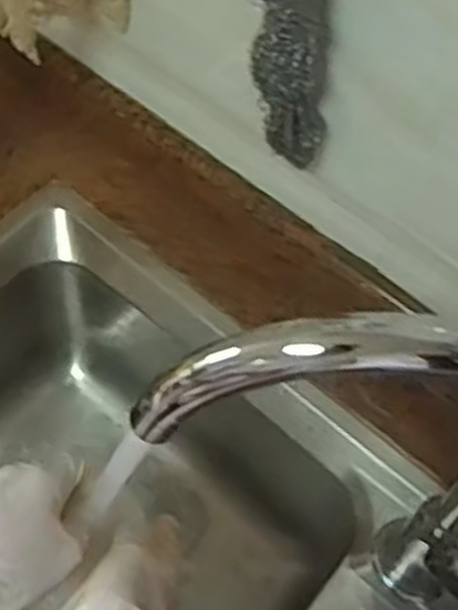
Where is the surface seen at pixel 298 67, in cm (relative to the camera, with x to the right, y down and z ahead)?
(4.2, -14.4, 52.5)

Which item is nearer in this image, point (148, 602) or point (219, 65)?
point (148, 602)

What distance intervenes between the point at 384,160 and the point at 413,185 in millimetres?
27

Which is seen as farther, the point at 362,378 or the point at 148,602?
the point at 362,378

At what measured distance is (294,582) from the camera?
799 millimetres

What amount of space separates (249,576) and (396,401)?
0.229 metres

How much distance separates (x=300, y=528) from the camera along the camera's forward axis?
0.865m

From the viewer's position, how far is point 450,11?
1.550 ft

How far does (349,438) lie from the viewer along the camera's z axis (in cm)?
69.2

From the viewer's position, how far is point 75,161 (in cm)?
77.6

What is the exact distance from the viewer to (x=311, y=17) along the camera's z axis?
0.497 meters

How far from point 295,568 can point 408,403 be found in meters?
0.214

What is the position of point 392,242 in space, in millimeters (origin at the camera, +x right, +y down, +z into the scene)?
(120, -47, 657)

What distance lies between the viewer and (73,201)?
761 mm

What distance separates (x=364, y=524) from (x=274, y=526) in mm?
228

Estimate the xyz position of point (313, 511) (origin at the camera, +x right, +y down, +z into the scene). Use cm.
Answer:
(7.8, 19.3, 84.9)

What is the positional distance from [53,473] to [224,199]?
11.49 inches

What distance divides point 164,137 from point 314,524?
1.278 feet

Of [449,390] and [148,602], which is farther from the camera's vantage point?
[449,390]

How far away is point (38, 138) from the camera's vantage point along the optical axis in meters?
0.780

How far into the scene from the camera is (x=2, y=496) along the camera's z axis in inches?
19.64
